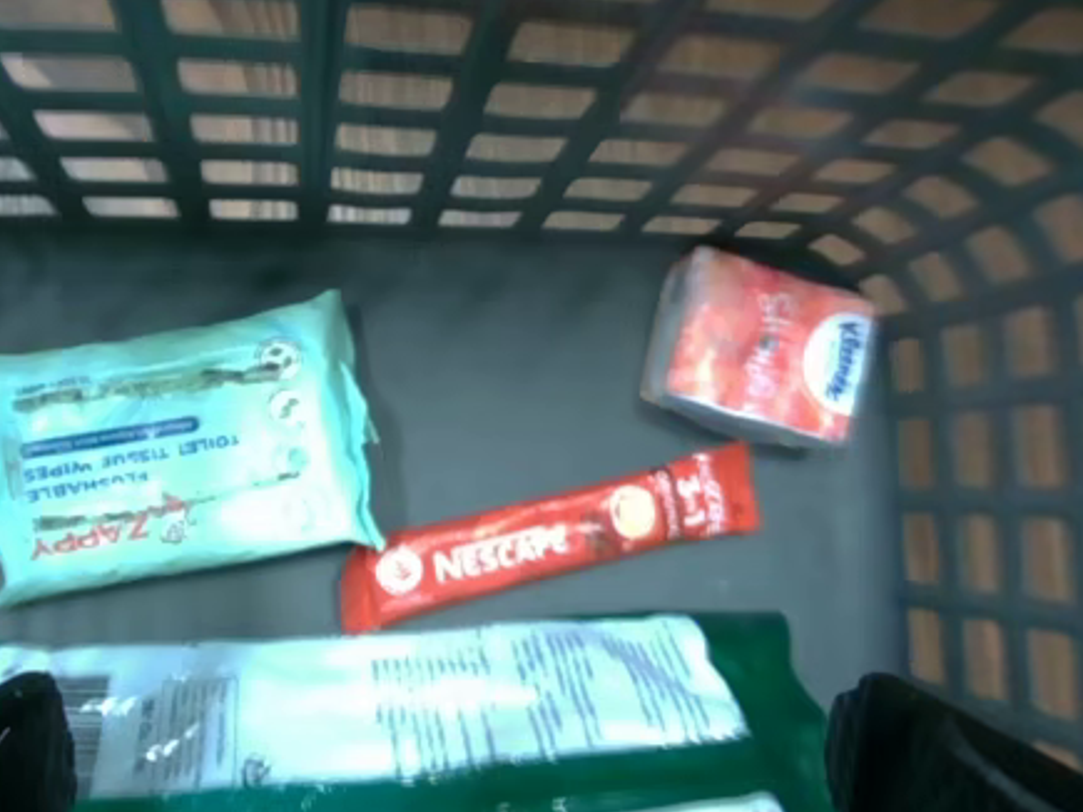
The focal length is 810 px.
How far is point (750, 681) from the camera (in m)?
0.259
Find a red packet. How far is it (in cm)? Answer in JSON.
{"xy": [446, 564], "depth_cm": 27.0}
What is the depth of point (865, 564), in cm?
30.2
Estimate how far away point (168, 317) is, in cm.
26.6
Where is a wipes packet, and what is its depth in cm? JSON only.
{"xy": [158, 454], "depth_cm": 24.0}
